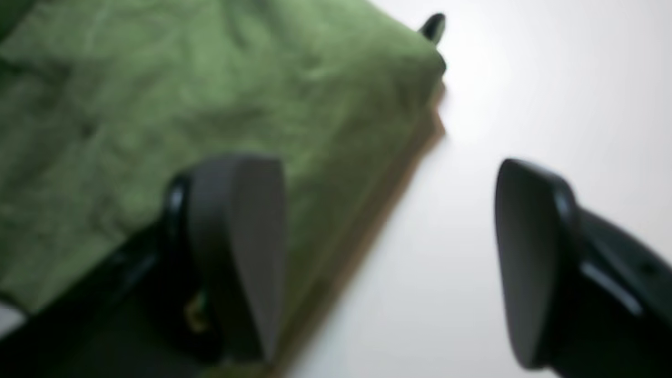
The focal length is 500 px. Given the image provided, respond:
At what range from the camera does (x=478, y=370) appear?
165 mm

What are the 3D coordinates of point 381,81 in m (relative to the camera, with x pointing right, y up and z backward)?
(0.019, 0.042, -0.201)

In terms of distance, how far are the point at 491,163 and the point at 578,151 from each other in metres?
0.033

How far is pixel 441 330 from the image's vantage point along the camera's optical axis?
17.3 cm

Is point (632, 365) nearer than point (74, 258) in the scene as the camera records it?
Yes

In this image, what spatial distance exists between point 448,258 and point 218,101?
117 mm

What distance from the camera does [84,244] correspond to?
22.1 cm

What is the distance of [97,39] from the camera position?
0.834 ft

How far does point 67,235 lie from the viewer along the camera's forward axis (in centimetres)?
22.5

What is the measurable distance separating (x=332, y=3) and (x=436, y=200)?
9.9cm

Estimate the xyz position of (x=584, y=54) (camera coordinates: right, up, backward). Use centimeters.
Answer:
(10.2, 5.5, -19.8)

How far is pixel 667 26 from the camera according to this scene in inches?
7.65

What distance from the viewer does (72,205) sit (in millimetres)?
229

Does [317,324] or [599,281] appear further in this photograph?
[317,324]

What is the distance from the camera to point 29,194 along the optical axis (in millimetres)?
236

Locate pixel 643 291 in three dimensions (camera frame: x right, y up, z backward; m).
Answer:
(0.042, -0.014, -0.063)

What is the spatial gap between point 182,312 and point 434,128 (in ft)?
0.461

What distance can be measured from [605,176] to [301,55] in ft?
0.426

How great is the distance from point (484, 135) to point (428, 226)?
0.143ft

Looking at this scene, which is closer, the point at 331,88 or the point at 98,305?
the point at 98,305

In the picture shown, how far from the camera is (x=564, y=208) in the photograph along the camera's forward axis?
78 mm
